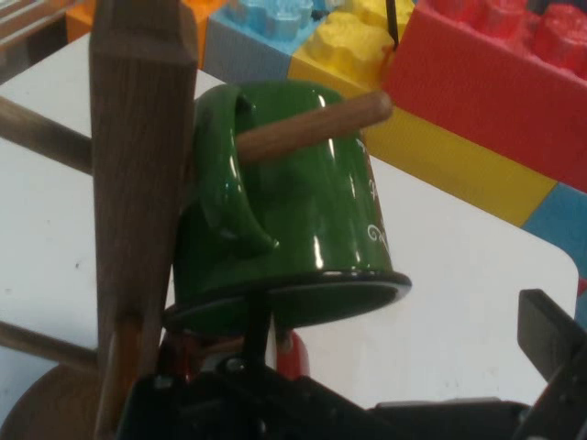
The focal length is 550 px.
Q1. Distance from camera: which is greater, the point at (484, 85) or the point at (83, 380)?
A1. The point at (484, 85), it's more distant.

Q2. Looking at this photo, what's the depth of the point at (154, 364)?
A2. The camera is 9.1 inches from the point at (154, 364).

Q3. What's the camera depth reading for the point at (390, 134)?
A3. Around 35.4 inches.

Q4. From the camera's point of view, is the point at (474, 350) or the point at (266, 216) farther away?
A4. The point at (474, 350) is further.

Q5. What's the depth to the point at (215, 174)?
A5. Roughly 6.1 inches from the viewpoint.

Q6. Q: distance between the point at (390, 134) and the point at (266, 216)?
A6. I'd say 29.6 inches.

